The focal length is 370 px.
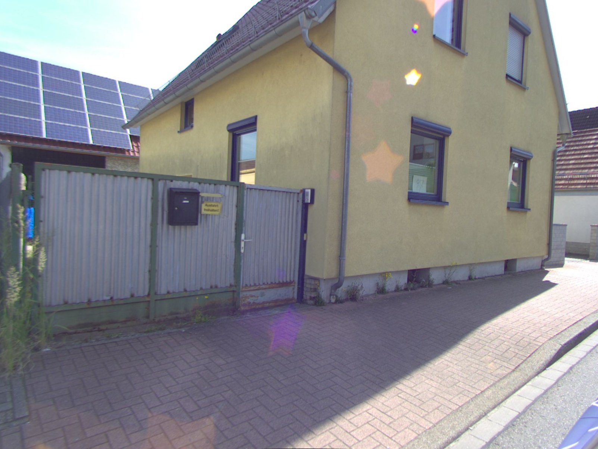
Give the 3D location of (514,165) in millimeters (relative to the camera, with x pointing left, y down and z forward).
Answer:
(-5497, -1453, 9354)

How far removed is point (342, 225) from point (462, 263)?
10.9 feet

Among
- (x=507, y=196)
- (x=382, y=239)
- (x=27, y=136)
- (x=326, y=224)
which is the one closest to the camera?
(x=326, y=224)

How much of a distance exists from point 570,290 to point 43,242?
8484 mm

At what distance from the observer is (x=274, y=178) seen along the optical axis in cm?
506

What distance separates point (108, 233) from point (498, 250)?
7.74m

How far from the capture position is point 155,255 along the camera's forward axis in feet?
13.6

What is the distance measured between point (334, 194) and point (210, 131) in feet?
10.7

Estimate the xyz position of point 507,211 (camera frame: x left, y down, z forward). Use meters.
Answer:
(-4.78, -0.28, 8.41)

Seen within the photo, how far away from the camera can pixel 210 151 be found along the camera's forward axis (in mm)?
7268

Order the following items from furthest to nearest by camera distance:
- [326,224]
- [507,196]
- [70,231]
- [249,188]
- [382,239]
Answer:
[507,196] > [382,239] > [326,224] > [249,188] > [70,231]

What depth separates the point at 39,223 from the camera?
3.51m

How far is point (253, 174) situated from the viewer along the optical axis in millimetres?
5450

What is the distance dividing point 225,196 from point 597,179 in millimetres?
16764

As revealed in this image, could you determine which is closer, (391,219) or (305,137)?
(305,137)

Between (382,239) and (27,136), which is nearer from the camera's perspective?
(382,239)

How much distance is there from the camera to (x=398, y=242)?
6.13m

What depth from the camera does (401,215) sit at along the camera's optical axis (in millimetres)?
6130

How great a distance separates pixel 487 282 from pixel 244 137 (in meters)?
5.55

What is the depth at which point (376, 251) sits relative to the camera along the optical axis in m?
5.81

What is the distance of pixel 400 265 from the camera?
6.15 metres

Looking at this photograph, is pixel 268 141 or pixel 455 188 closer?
pixel 268 141

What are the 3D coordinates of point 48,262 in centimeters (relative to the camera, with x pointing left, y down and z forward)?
(237, 34, 356)
